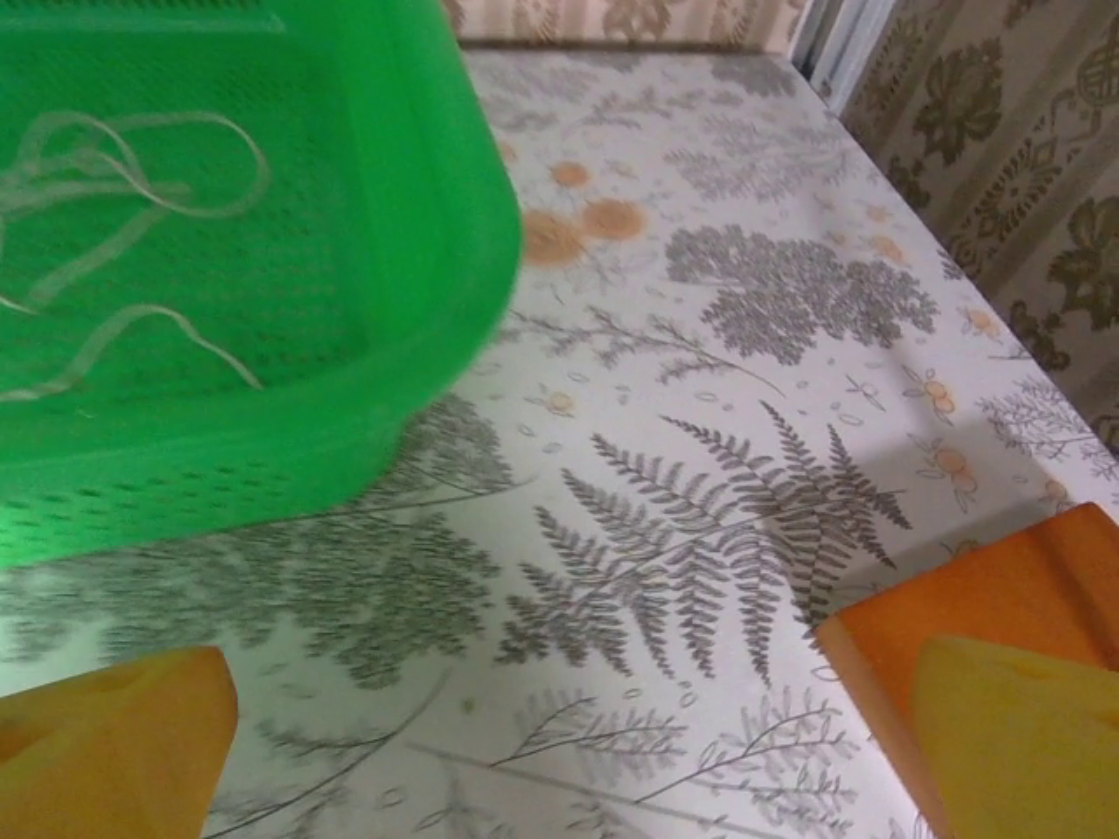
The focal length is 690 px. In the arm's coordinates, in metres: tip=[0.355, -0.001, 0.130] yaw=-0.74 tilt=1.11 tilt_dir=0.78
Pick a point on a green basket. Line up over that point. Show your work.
Green basket: pixel (359, 287)
Spot straight below the gripper: (528, 813)
Gap right in the image ≈ -0.071 m
Gap up in the image ≈ 0.177 m
Image right, in the arm's axes = (cos(yaw), sin(yaw)) = (cos(-0.74), sin(-0.74)) = (0.738, -0.674)
Image up, in the arm's axes = (-sin(yaw), cos(yaw)) = (0.674, 0.738)
Move = gap right * image right + gap up * image up = -0.071 * (0.738, -0.674) + 0.177 * (0.674, 0.738) = (0.067, 0.178) m
Target = tip + move = (0.355, -0.001) + (0.067, 0.178) = (0.422, 0.177) m
Distance to move = sqrt(0.067^2 + 0.178^2) = 0.190 m
Lined up already (within 0.02 m)? 0.190 >= 0.02, so no
